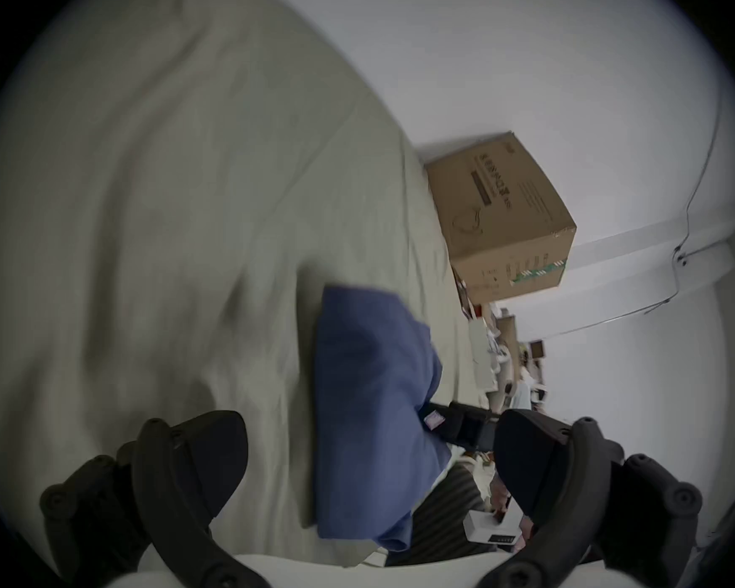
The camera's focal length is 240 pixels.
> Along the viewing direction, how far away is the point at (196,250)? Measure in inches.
4.2
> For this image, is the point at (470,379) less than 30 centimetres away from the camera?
no
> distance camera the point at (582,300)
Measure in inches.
87.4
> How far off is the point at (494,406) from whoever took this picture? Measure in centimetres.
93.4
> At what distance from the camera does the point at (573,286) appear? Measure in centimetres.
206.7
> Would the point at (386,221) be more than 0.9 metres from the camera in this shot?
no
